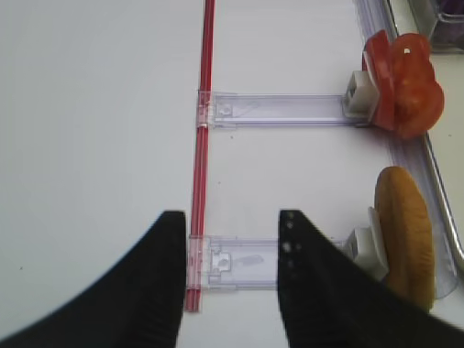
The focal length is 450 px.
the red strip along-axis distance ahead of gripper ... 9.5 inches
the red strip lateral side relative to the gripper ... left
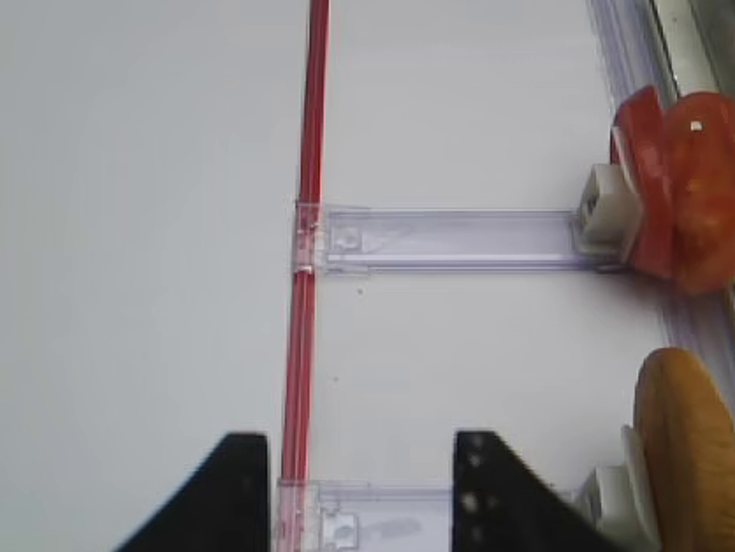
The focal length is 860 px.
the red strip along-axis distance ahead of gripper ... 9.6 inches
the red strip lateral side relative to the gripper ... left
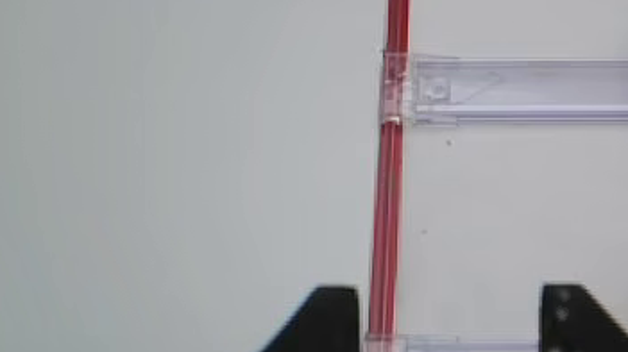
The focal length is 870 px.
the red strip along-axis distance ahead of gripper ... 9.8 inches
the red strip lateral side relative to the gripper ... left
